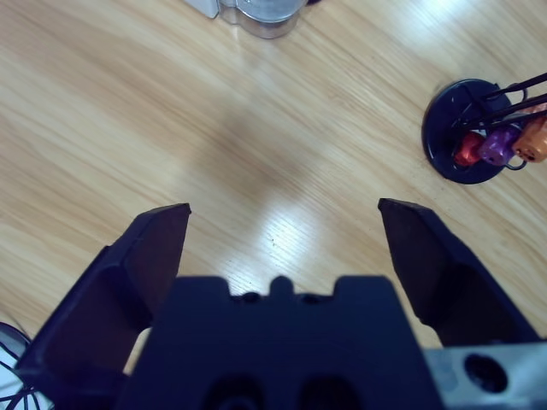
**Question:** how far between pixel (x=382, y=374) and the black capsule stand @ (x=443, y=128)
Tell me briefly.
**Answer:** 29.9 cm or so.

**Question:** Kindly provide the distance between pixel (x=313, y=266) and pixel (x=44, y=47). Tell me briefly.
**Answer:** Looks like 34.5 cm.

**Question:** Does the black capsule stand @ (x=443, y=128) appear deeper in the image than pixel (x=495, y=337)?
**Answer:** yes

